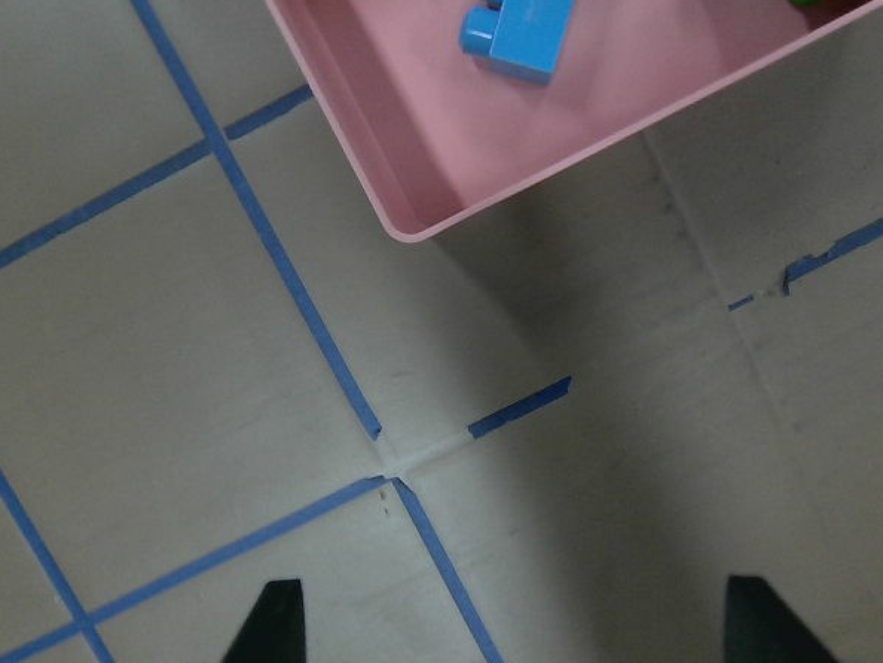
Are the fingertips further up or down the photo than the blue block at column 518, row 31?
down
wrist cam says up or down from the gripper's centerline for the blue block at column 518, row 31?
up
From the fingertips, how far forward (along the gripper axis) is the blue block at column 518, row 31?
0.250 m
